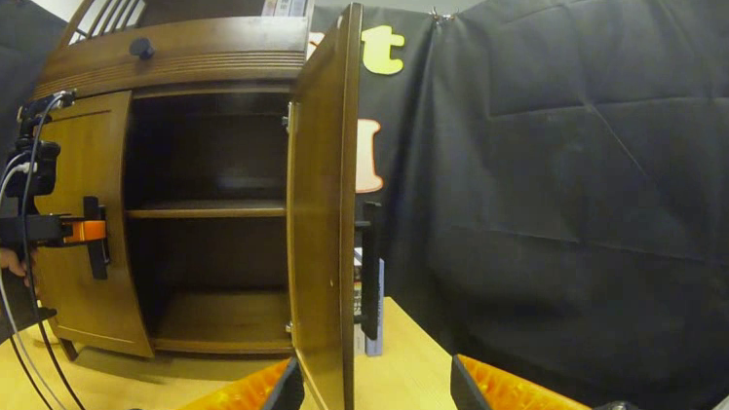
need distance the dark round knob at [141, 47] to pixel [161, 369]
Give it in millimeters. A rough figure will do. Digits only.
687

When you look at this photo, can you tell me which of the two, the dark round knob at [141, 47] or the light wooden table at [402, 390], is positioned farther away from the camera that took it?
light wooden table

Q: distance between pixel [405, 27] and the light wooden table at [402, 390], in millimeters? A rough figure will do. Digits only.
1585

